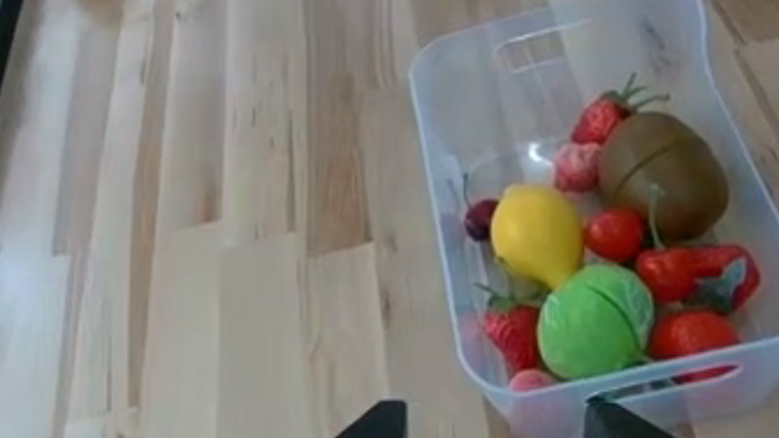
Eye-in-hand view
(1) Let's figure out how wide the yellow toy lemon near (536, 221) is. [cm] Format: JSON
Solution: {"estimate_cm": 4.3}
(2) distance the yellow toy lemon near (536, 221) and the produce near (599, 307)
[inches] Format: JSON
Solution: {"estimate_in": 2.4}
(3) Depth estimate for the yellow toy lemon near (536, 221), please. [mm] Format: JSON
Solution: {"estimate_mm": 344}
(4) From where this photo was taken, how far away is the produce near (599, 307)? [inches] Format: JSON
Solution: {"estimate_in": 11.9}
